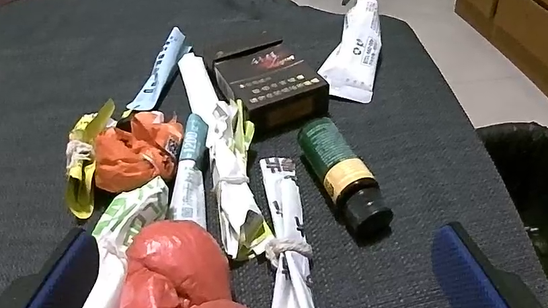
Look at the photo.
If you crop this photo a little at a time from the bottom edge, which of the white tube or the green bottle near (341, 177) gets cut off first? the green bottle
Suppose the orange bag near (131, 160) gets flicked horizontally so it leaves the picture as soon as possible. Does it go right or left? left
